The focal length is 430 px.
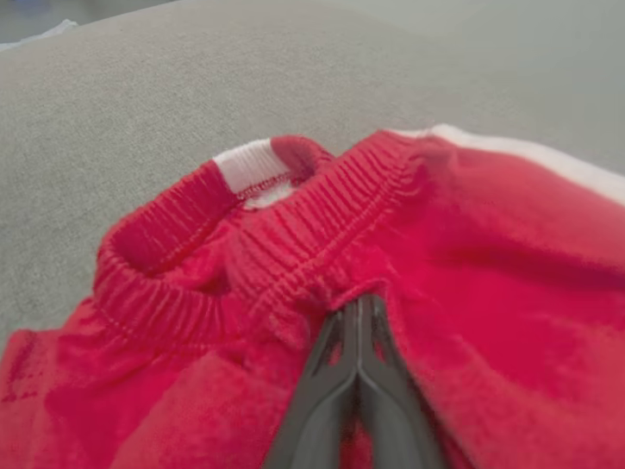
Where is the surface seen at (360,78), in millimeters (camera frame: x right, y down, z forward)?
(33, -103, 289)

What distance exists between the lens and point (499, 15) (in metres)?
0.580

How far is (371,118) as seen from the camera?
246 mm

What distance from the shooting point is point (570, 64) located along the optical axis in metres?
0.518

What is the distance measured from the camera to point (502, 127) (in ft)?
0.744

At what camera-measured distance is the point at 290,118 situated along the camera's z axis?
24.8 cm

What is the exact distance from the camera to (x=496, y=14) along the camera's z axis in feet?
1.920

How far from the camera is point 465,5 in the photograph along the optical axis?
24.58 inches

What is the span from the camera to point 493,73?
0.951 feet

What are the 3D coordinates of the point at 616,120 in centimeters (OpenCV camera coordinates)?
(16.7, -6.4, 22.3)

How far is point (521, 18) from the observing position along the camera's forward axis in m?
0.555
